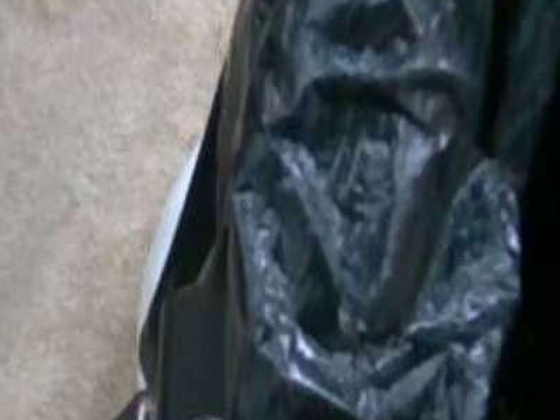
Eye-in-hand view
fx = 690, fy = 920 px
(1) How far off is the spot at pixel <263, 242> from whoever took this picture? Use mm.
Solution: 92 mm.
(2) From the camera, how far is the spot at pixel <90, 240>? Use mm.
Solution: 520 mm.
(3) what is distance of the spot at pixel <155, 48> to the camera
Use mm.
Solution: 623 mm.
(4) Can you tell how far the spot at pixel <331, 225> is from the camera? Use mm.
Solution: 90 mm.
